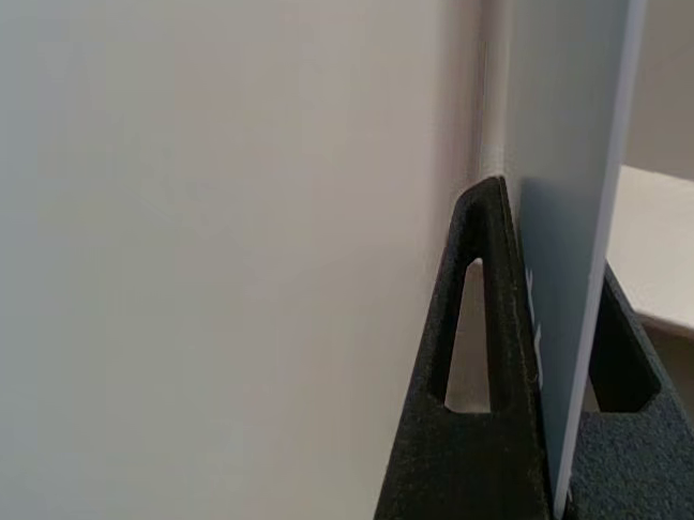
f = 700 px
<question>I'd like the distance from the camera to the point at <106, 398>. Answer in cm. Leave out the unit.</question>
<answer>51.5</answer>
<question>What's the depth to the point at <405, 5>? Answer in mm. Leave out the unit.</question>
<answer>702</answer>
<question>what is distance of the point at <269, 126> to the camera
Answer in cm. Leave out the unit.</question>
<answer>57.7</answer>
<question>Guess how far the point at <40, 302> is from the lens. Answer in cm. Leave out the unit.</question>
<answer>44.4</answer>
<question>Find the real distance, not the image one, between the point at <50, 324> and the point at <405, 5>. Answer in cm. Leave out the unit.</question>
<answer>45.5</answer>
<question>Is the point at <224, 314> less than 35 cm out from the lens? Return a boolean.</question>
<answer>false</answer>
